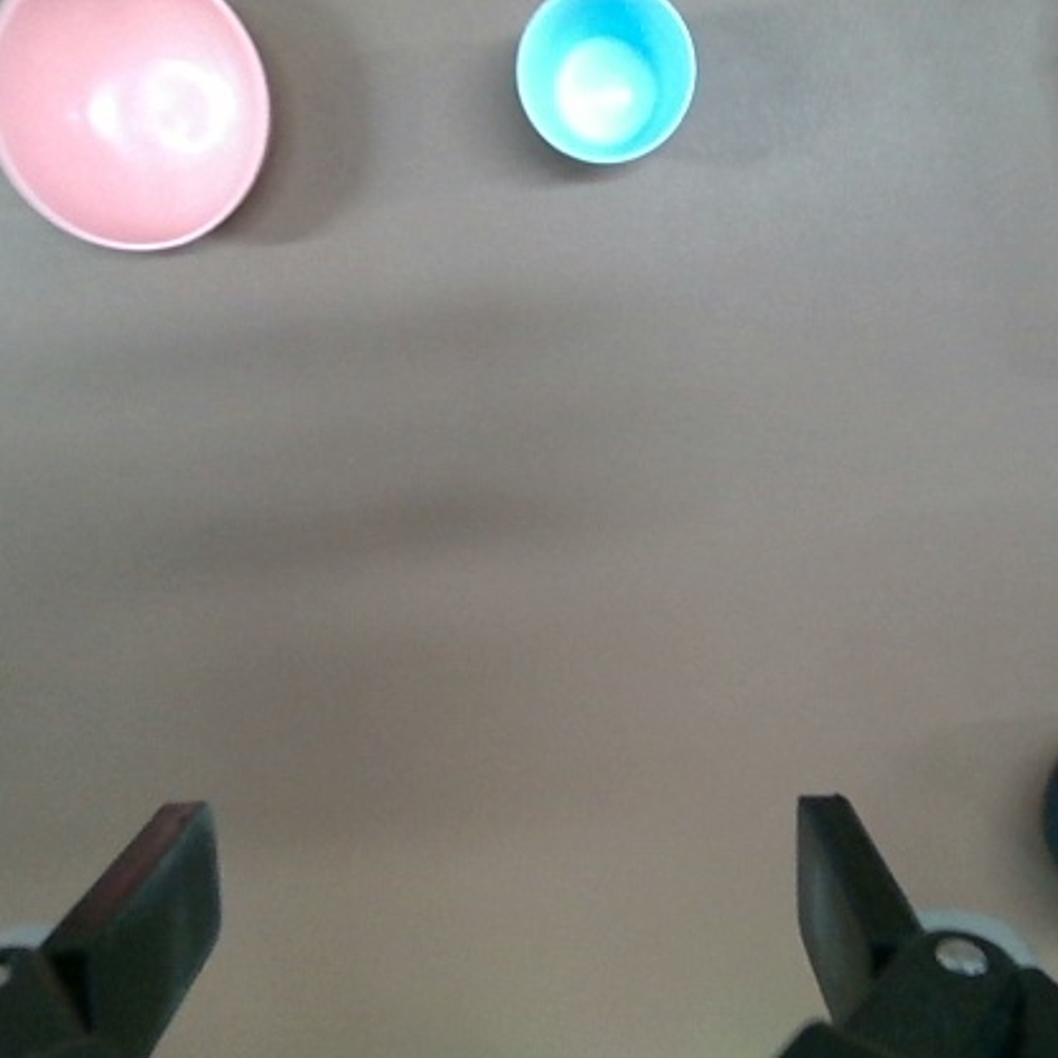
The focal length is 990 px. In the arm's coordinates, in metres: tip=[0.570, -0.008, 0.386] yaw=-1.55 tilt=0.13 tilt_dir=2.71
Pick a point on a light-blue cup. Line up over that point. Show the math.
Light-blue cup: pixel (606, 52)
Where the gripper would land: (588, 398)
Offset right in the picture ≈ 0.011 m
Offset up in the picture ≈ 0.179 m
Picture right, in the arm's axes = (cos(yaw), sin(yaw)) = (cos(-1.55), sin(-1.55)) = (0.021, -1.000)
Picture up, in the arm's axes = (-sin(yaw), cos(yaw)) = (1.000, 0.021)
Move = offset right × picture right + offset up × picture up = 0.011 × (0.021, -1.000) + 0.179 × (1.000, 0.021) = (0.179, -0.007) m
Target = tip + move = (0.570, -0.008) + (0.179, -0.007) = (0.749, -0.015) m
Length of the move = √(0.179² + (-0.007)²) = 0.179 m
Lined up before the move (within 0.02 m)? 0.179 ≥ 0.02, so no
